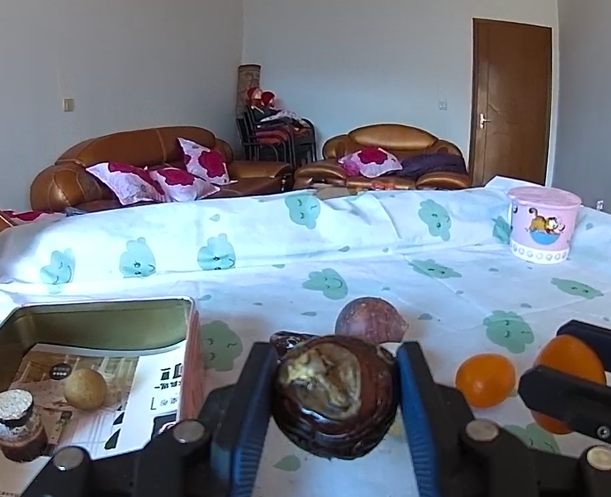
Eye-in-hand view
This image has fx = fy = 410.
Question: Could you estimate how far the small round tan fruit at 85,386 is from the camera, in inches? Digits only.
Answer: 8.4

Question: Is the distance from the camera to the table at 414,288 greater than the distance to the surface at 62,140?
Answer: nope

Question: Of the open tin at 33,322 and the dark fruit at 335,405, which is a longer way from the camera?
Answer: open tin

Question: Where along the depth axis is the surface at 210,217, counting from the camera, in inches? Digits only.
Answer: 18.8

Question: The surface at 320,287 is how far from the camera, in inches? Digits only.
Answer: 16.1

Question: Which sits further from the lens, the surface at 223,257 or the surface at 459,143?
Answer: surface at 459,143

